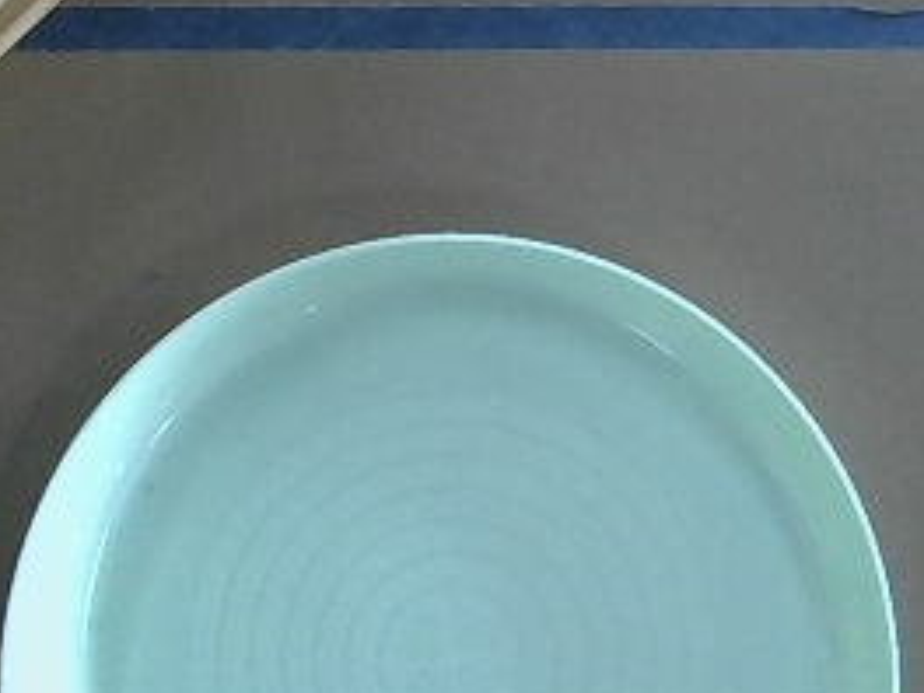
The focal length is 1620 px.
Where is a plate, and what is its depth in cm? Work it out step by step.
Pixel: (446, 645)
Opposite edges: (8, 614), (890, 614)
Size in pixels = 890 - 8 = 882 px
Real size ≈ 18.7 cm
Distance from the camera = focal length · real size / size in pixels = 1620 · 18.7 / 882 = 34.3 cm
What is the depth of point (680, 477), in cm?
35.2
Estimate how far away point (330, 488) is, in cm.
35.3
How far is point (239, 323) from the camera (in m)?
0.345
